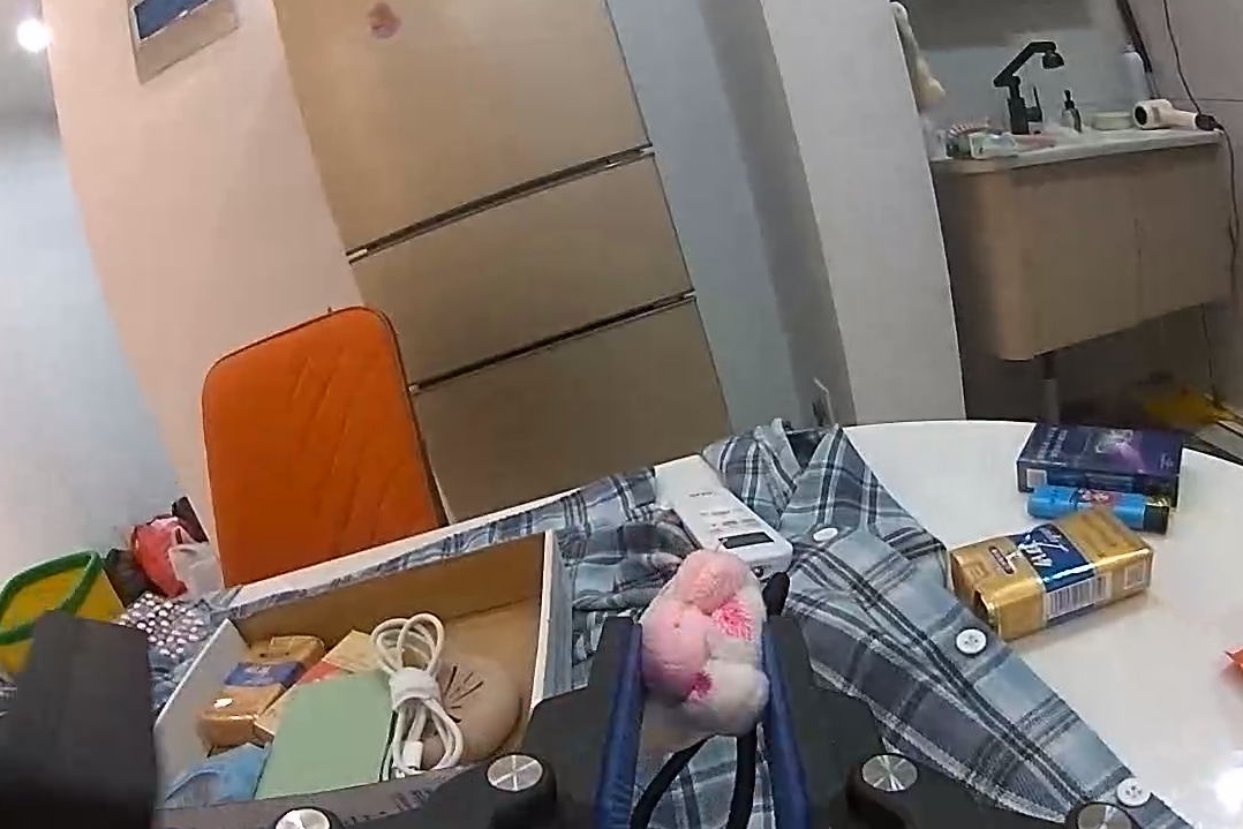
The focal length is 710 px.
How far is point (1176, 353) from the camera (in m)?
1.80
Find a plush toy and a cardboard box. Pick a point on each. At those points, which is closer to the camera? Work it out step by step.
Plush toy: pixel (702, 625), depth ≈ 11.7 cm
Cardboard box: pixel (504, 600), depth ≈ 40.8 cm
Comparison: 11.7 < 40.8
Answer: plush toy
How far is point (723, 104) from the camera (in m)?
1.50
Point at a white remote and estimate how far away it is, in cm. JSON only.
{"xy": [715, 515], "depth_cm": 39.9}
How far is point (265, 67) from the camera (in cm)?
126.0
